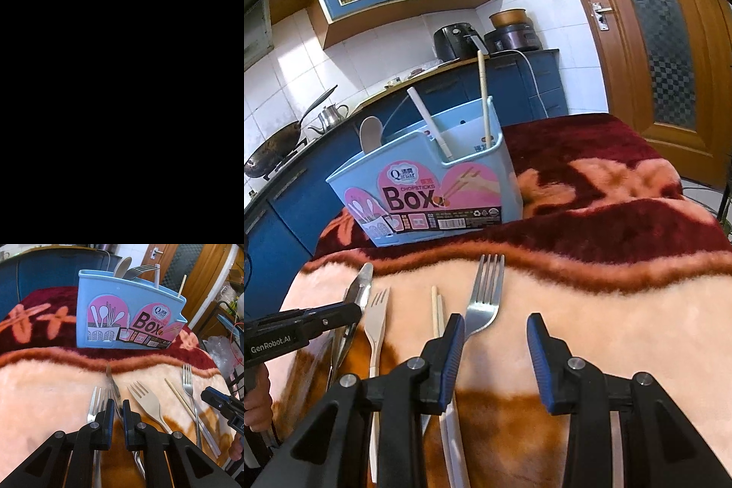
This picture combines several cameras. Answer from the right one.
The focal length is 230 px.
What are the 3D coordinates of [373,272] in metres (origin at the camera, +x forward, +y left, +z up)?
(0.228, 0.123, -0.029)

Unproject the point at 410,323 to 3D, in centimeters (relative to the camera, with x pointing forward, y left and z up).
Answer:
(16.5, 6.0, -6.1)

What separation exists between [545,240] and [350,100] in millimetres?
1313

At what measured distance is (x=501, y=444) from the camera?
86 millimetres

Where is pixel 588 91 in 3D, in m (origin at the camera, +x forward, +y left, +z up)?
(1.122, -0.615, 0.967)

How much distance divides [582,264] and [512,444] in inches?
4.79

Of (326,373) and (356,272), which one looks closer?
(326,373)

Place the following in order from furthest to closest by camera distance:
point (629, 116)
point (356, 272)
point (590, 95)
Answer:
point (590, 95), point (629, 116), point (356, 272)

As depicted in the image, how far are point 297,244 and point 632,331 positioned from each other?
88.5 centimetres

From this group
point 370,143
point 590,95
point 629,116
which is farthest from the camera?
point 590,95

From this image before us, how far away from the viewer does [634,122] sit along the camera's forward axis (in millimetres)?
991

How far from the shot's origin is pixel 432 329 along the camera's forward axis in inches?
6.12

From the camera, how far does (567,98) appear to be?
4.135 feet

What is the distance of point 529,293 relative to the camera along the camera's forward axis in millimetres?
150

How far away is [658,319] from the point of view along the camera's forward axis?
104 mm

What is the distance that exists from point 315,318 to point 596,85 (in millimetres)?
1589

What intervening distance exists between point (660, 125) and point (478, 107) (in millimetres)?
1283

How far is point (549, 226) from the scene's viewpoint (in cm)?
18.9

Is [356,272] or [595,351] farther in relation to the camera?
[356,272]

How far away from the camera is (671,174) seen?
193 millimetres

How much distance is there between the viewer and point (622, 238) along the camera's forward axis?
0.15 metres

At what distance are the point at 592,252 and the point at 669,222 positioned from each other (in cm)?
7.7

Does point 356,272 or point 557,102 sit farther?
point 557,102
